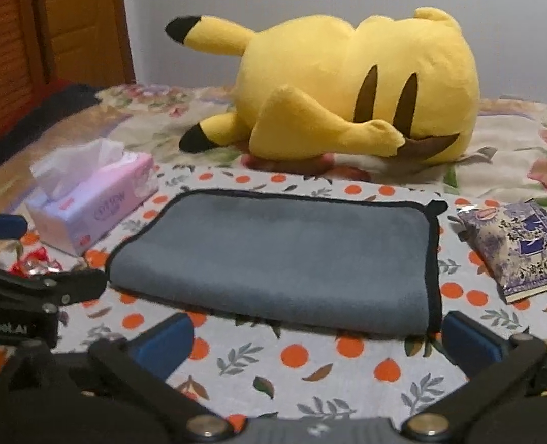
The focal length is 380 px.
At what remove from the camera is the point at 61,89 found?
0.838m

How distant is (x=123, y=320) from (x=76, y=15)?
1726 mm

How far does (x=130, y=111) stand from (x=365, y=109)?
0.591 meters

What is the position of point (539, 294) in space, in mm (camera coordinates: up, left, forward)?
(-69, -249, 286)

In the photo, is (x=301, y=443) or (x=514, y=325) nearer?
(x=301, y=443)

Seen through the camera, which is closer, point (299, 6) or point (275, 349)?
point (275, 349)

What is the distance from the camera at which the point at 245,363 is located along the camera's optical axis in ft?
0.886

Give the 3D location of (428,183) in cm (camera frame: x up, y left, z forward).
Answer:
(5.9, -23.1, 52.8)

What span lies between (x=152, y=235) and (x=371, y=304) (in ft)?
0.786

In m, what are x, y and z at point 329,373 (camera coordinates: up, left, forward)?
(-0.110, -0.039, 0.256)

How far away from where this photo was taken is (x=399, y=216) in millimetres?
392

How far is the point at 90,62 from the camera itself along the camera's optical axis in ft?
5.167

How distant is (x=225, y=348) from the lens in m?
0.284

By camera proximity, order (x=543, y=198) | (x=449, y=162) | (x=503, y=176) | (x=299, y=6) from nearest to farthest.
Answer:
(x=543, y=198), (x=503, y=176), (x=449, y=162), (x=299, y=6)

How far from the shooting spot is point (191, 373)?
0.870 feet

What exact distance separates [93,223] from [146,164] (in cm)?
11.1

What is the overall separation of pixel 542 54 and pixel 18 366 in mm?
1765

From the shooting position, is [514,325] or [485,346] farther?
[514,325]

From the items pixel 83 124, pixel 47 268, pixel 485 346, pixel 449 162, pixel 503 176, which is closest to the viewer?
pixel 485 346

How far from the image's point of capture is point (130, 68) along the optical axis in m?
1.834

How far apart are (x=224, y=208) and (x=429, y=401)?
30.5cm

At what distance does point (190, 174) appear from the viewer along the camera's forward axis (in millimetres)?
546

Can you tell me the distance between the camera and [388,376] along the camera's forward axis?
0.807ft
